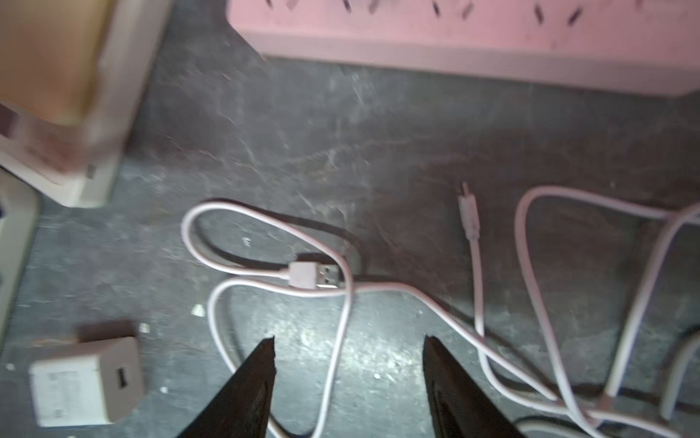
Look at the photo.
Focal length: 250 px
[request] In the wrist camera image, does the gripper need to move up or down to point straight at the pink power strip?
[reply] up
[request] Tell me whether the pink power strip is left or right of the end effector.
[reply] right
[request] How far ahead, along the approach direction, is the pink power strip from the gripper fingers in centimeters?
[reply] 5.5
